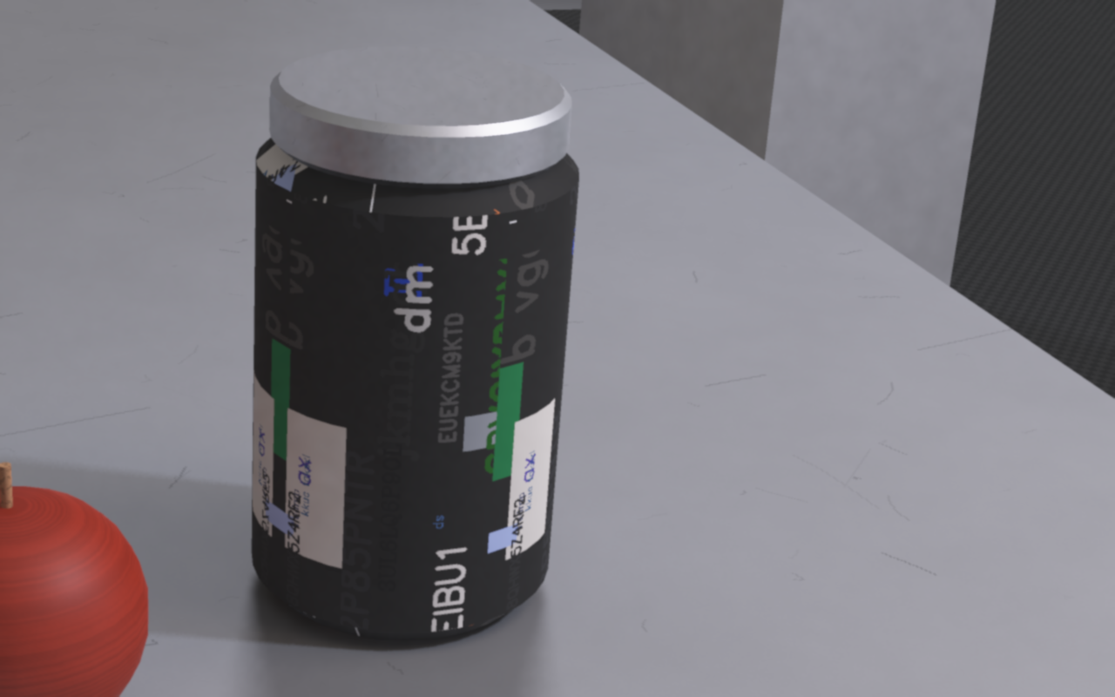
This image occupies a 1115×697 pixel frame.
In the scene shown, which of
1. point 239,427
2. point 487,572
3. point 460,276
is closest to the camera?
point 460,276

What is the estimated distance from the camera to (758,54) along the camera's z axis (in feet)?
8.38

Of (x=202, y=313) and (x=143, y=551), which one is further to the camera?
(x=202, y=313)

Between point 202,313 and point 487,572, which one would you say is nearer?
point 487,572

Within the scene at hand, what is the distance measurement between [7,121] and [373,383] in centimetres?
46.3

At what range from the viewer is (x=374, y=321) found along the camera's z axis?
1.495 feet

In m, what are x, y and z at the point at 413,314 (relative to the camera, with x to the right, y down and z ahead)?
(-0.034, -0.008, 0.454)

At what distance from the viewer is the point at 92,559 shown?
427mm

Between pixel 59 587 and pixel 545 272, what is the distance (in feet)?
0.44

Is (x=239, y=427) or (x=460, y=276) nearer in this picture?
(x=460, y=276)

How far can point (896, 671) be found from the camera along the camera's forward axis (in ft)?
1.64

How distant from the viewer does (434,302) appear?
1.489ft

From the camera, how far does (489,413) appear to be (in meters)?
0.47

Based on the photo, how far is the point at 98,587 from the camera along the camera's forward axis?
0.42 meters

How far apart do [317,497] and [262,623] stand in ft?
0.14

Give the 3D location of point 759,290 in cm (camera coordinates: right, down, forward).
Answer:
(7.6, -2.2, 74.1)

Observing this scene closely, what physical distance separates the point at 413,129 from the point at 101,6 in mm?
673

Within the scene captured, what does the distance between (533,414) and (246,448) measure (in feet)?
0.45

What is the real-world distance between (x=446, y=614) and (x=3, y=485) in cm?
11.8

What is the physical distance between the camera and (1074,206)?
12.619 ft

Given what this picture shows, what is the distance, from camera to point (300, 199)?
453 millimetres

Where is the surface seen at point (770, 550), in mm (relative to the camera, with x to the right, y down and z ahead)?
(60, 57, 554)

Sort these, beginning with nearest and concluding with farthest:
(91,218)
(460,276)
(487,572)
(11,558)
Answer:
(11,558) < (460,276) < (487,572) < (91,218)
